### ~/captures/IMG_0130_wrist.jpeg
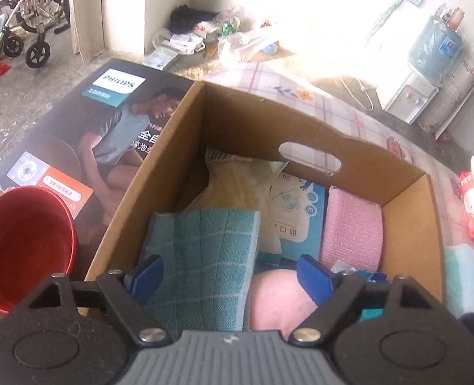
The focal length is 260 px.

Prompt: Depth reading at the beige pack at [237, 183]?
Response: 27.0cm

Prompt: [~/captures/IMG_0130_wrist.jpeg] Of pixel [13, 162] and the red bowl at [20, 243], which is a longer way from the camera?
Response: pixel [13, 162]

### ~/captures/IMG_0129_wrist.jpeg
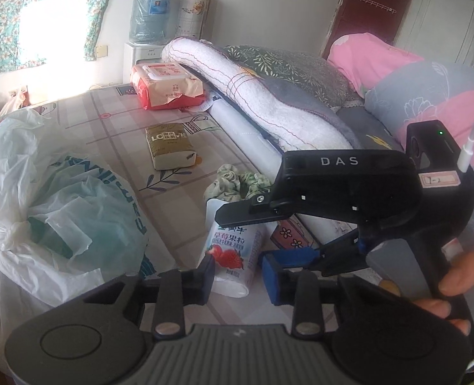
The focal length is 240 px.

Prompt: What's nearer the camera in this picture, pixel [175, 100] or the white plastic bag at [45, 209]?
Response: the white plastic bag at [45, 209]

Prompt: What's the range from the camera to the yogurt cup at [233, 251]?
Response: 17.4cm

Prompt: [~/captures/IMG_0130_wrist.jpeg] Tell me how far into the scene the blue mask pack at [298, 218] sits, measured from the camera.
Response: 29.2cm

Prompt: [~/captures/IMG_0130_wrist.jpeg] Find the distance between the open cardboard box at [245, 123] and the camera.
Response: 27.6cm

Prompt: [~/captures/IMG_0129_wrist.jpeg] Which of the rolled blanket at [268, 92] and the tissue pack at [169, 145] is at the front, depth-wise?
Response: the tissue pack

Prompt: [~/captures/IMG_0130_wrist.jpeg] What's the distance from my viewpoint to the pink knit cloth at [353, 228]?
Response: 28.7cm

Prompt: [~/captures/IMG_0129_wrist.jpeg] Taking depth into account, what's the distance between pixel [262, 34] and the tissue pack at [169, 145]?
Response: 215.4cm

